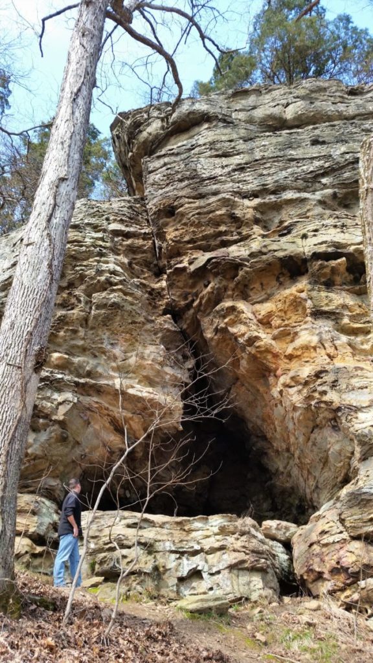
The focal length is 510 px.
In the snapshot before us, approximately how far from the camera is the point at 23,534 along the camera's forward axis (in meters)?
7.37

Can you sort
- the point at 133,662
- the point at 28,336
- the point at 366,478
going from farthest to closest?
the point at 366,478
the point at 28,336
the point at 133,662

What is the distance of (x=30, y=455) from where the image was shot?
8.34 meters

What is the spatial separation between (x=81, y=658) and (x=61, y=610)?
0.85 meters

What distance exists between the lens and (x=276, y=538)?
8055mm

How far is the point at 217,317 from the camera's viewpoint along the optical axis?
31.9 ft

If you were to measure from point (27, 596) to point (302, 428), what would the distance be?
512 centimetres

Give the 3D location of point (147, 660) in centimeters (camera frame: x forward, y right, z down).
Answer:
(436, -33, 282)

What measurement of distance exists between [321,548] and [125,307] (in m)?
5.39

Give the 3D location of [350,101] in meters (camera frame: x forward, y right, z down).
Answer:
(12.55, 4.03, -5.66)

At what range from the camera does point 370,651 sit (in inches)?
198

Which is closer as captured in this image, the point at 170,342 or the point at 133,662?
the point at 133,662

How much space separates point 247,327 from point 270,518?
151 inches

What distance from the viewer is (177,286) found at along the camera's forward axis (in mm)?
10453

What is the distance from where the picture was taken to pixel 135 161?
1388cm

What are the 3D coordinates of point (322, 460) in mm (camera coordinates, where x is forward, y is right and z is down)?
(8102, 2169, 2045)

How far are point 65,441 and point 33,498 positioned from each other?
1.10 m

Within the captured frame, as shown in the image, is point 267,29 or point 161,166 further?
point 267,29

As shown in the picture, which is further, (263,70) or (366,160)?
(263,70)

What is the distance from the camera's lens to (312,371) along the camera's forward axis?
8.12 meters

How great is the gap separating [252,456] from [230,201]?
210 inches

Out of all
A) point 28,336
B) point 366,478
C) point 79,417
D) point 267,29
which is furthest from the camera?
point 267,29

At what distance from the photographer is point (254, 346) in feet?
29.8
